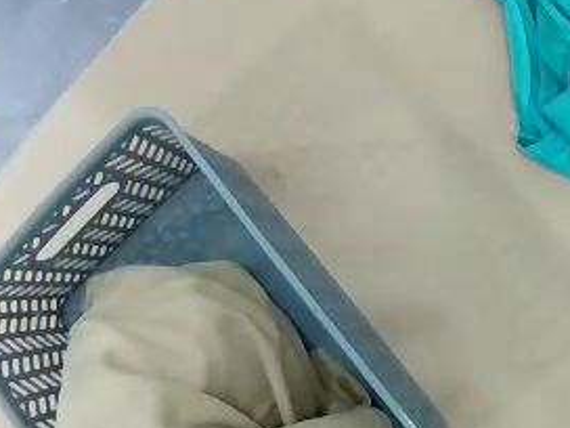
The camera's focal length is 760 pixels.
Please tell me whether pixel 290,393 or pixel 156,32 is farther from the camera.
pixel 156,32
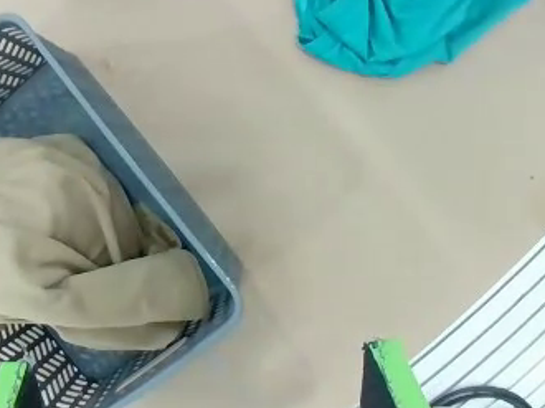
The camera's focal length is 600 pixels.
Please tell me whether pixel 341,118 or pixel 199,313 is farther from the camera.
pixel 341,118
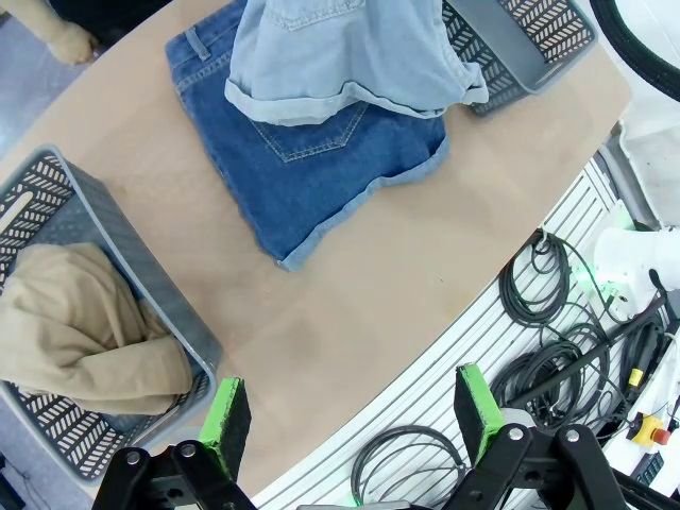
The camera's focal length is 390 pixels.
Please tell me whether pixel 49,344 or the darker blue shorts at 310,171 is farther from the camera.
darker blue shorts at 310,171
